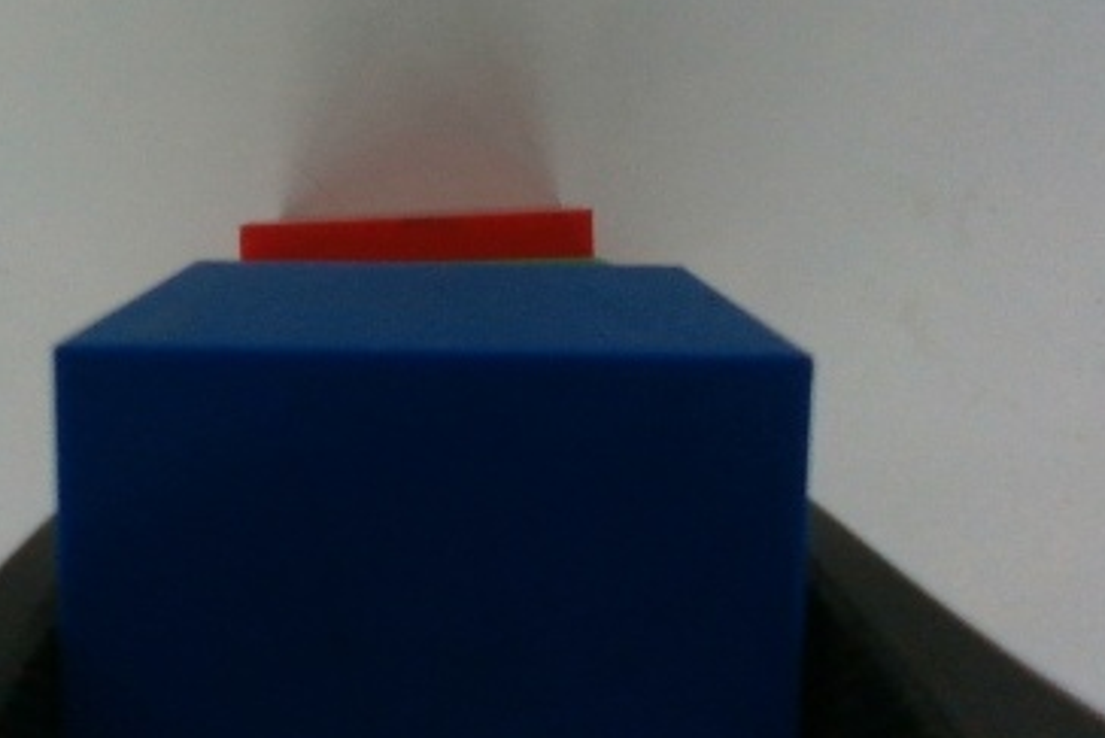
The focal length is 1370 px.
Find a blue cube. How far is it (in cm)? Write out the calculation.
Pixel: (432, 475)
Edge pixels: (59, 545), (802, 545)
Apparent size = 802 - 59 = 743 px
Real size ≈ 5.4 cm
Distance from the camera = focal length · real size / apparent size = 1370 · 5.4 / 743 = 10.0 cm
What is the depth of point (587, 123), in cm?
23.1
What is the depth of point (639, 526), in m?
0.099
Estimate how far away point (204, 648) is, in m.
0.100
